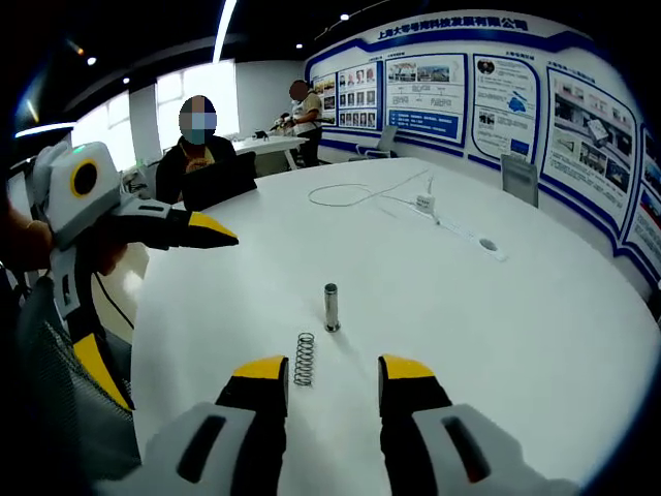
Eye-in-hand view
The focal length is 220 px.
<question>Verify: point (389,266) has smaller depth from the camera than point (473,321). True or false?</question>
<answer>false</answer>
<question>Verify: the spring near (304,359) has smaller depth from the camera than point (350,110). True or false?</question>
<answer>true</answer>
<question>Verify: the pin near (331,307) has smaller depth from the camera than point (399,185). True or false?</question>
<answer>true</answer>
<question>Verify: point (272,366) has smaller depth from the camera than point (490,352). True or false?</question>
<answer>true</answer>
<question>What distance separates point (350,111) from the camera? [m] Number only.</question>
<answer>3.001</answer>
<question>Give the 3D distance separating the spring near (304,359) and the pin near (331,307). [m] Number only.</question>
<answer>0.057</answer>
